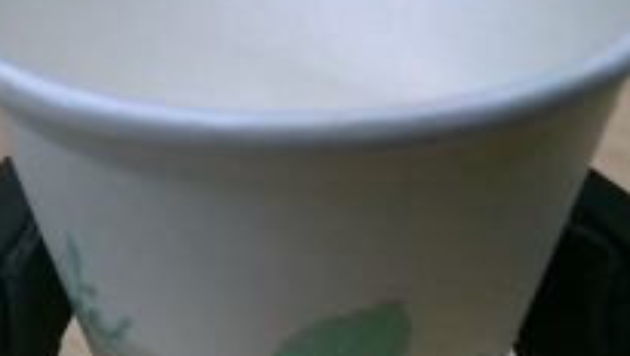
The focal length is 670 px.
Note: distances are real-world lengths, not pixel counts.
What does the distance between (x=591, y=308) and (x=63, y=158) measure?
0.060m

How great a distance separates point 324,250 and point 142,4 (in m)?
0.051

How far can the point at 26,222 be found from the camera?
74 millimetres

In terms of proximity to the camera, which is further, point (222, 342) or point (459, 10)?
point (459, 10)

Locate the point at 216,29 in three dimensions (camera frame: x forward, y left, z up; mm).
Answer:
(92, 14, 21)

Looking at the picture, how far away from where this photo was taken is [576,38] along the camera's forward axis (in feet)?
0.240

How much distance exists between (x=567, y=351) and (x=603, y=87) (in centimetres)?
4.5

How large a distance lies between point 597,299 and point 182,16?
0.200 ft

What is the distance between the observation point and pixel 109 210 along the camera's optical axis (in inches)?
2.00

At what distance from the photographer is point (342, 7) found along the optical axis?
9.3 cm

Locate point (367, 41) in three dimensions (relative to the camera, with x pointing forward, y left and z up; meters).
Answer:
(0.094, -0.007, 0.019)

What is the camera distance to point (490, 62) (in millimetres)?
85

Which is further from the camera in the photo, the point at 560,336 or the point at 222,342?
the point at 560,336

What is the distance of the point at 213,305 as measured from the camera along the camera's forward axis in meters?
0.055

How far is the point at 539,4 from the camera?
7.8cm

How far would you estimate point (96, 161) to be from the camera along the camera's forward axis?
0.047 metres

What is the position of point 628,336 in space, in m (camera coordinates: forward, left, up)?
(0.076, -0.032, -0.016)

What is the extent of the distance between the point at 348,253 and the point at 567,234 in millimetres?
42

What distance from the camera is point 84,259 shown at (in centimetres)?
5.9

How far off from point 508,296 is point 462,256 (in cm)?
1.3
